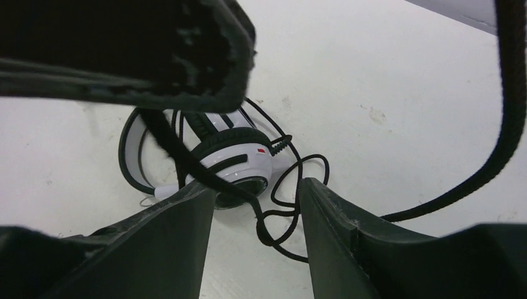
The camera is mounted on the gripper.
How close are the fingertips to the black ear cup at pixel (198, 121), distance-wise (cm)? 15.1
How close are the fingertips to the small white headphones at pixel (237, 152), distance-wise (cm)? 11.1
